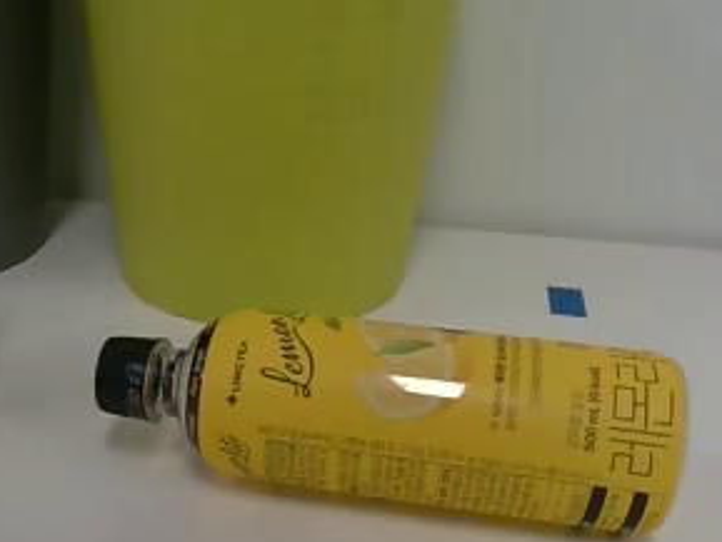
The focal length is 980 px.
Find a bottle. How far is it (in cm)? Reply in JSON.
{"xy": [450, 420], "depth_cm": 32.4}
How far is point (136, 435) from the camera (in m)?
0.396
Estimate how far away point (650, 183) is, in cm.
60.2
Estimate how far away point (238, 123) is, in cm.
43.3
